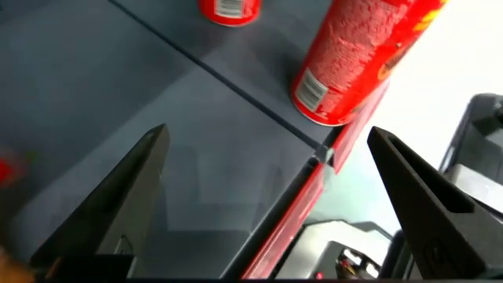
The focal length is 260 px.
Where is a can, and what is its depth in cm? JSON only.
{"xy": [371, 30], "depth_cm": 15.0}
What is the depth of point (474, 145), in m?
0.45
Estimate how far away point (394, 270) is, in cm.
42.4
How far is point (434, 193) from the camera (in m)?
0.09
